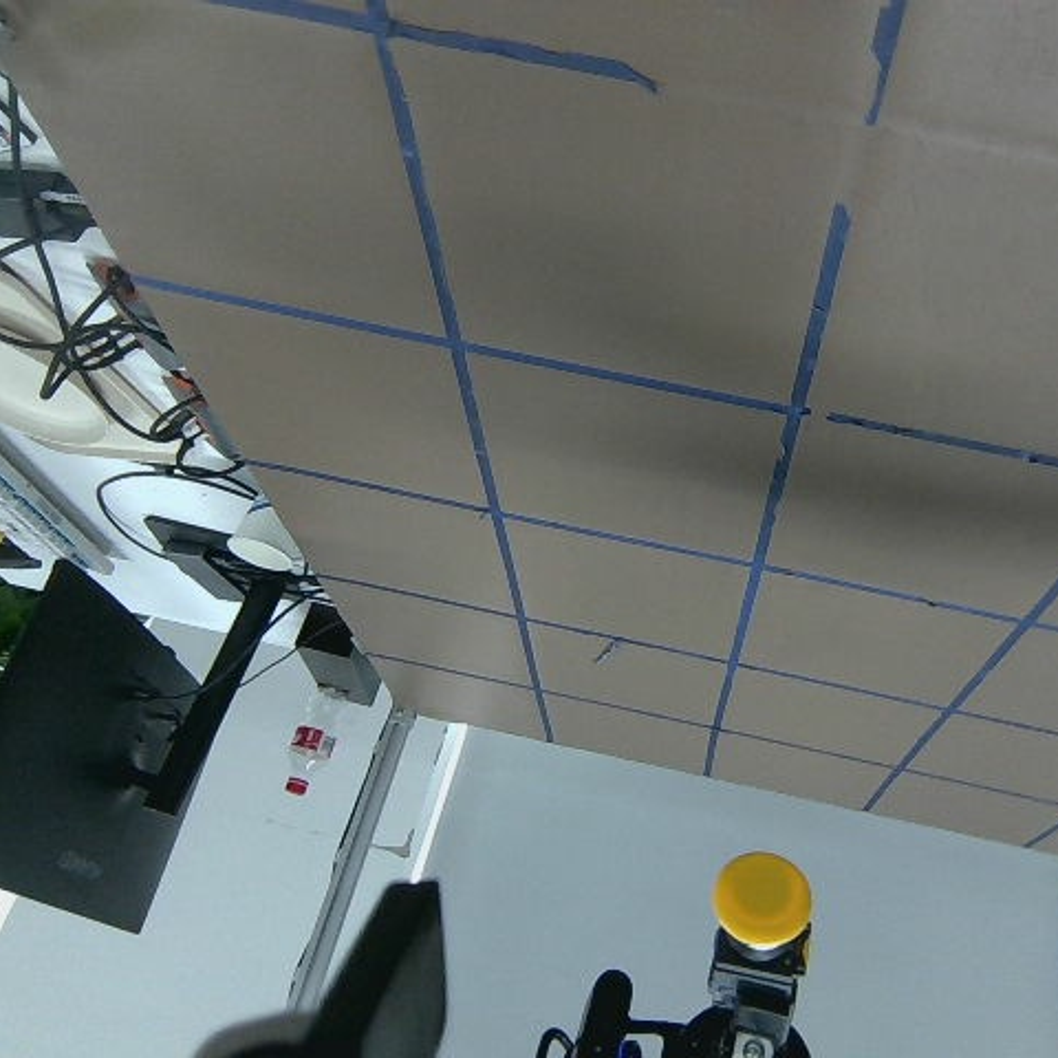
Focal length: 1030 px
Q: Does the cap at pixel [763, 891] measure less than 9cm from side to side?
A: Yes.
